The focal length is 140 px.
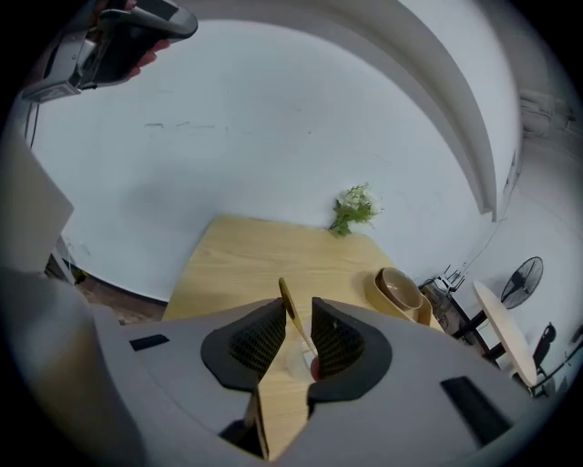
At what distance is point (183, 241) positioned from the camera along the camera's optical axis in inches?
17.29

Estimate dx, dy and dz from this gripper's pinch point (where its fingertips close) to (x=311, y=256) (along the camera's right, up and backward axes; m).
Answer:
(0.055, -0.014, -0.248)

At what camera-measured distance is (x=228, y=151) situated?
1.064ft

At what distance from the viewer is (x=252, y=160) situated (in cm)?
35.1

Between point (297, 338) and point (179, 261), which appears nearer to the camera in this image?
point (297, 338)

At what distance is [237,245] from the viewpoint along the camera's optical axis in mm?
311

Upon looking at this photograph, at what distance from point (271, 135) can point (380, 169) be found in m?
0.38

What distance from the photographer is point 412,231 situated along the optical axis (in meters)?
0.64

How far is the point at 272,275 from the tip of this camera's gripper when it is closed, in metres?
0.17

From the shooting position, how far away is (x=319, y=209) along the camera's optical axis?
1.549ft

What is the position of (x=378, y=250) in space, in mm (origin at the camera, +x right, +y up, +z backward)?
(337, -76, -493)

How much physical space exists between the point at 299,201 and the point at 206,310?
0.38m

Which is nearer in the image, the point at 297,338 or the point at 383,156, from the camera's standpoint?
the point at 297,338

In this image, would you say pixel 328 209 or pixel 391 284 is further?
pixel 328 209

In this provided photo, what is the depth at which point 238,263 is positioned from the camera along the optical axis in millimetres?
270

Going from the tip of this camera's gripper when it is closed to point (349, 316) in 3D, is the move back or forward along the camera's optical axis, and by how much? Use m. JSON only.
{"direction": "back", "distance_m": 0.033}

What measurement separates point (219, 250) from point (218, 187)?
0.20 metres

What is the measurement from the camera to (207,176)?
347 mm

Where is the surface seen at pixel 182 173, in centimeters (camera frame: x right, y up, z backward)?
(-32.6, 16.9, -32.3)

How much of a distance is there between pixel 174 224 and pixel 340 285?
0.56 meters

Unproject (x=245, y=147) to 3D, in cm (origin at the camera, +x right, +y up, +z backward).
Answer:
(-13.0, 22.7, -32.7)

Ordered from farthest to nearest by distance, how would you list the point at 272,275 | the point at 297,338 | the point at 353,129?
the point at 353,129 > the point at 272,275 > the point at 297,338

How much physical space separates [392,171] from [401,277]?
381 millimetres

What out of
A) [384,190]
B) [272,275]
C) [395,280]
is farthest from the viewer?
[384,190]

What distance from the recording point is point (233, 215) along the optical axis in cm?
42.0

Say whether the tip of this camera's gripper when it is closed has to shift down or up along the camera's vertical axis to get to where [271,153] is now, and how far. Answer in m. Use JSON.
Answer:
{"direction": "up", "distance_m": 0.268}

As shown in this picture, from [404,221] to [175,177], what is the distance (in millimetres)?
950
